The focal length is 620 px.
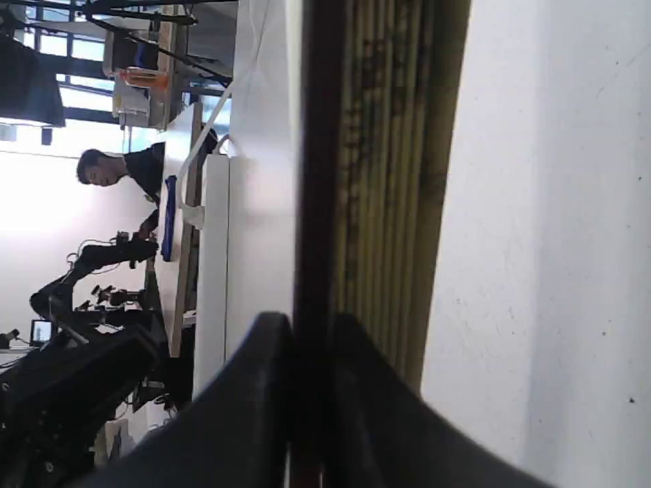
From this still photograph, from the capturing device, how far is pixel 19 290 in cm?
365.0

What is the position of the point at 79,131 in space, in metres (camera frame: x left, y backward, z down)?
(1.698, -4.156, -0.773)

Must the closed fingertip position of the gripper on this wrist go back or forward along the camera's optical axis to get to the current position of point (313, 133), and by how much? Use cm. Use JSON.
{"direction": "back", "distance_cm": 1.9}

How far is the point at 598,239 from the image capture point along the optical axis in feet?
0.619

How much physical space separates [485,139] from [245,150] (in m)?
0.566

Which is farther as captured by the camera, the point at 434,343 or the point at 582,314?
the point at 434,343

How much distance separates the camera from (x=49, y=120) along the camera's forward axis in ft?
12.103

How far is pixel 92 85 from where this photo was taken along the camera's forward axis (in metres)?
4.260

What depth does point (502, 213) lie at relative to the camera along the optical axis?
0.775 ft

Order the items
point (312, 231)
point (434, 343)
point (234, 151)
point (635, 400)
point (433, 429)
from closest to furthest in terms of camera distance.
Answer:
point (433, 429) < point (312, 231) < point (635, 400) < point (434, 343) < point (234, 151)

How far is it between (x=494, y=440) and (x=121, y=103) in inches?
134.39

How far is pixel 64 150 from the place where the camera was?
13.462ft

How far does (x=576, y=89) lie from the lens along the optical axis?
7.87 inches

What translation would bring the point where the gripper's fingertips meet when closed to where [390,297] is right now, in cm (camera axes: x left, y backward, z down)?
(-1.6, -0.1, -1.2)

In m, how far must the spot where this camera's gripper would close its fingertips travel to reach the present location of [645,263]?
0.105

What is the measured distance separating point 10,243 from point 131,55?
1.442m

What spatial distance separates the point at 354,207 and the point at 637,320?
0.343 feet

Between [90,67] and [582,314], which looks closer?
[582,314]

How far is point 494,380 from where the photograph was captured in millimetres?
238

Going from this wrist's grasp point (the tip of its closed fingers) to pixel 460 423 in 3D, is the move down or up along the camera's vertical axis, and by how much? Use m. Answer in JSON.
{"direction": "down", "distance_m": 0.051}

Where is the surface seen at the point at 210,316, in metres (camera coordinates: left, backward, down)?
(0.158, -0.847, 0.100)

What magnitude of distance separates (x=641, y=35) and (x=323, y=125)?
123mm

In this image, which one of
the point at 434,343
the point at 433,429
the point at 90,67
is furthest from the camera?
the point at 90,67

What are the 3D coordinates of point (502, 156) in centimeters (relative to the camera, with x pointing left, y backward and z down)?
(-6.8, -23.8, -3.4)

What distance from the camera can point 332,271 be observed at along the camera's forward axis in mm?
111

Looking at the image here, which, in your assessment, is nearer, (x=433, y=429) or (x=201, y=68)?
(x=433, y=429)
